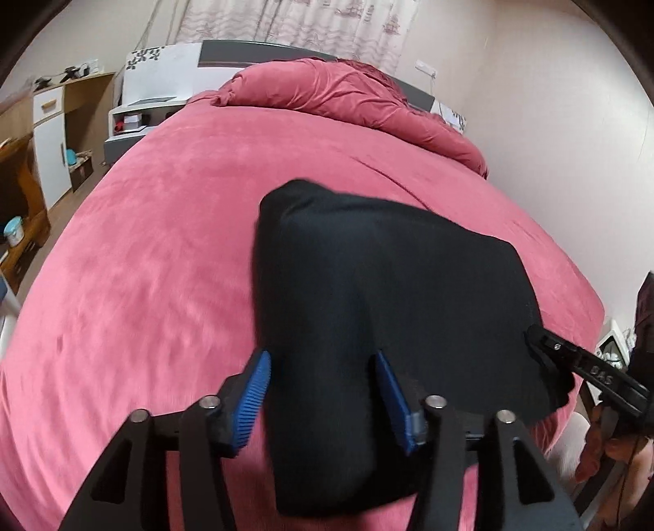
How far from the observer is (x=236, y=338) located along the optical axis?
6.22 inches

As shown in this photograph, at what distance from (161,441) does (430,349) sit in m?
0.146

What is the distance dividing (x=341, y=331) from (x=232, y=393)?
6.6cm

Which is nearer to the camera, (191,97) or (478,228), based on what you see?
(478,228)

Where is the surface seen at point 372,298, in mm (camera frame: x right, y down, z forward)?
(30, 8, 147)

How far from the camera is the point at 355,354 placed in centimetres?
12.0

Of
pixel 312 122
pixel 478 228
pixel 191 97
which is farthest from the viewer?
pixel 191 97

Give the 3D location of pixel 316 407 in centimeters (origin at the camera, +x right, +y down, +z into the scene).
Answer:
(-0.3, 5.4, 10.1)

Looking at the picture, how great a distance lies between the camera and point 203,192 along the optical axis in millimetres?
261

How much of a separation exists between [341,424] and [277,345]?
5.4 cm

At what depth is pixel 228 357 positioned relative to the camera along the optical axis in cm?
14.7

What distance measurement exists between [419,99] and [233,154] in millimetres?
2048

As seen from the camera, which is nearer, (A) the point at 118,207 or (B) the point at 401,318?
(B) the point at 401,318

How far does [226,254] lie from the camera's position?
20.5cm

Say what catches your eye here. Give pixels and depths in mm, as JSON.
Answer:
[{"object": "black pants", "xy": [388, 294], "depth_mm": 155}, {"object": "red bed", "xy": [155, 253], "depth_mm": 185}]

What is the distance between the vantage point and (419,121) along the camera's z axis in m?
1.014

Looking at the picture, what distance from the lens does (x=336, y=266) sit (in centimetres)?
15.7

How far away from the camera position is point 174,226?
0.213m
